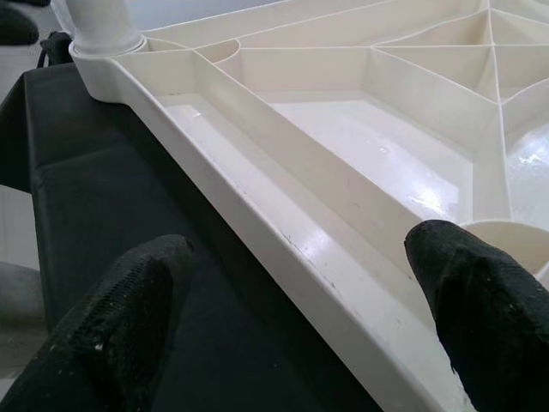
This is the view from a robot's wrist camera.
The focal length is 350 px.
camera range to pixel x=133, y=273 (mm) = 73
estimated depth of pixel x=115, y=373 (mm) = 61
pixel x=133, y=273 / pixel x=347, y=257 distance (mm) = 101
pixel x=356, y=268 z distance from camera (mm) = 149
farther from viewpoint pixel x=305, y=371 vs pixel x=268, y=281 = pixel x=268, y=281
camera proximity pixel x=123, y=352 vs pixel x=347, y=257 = pixel x=123, y=352
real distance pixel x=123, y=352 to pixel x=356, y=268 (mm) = 106
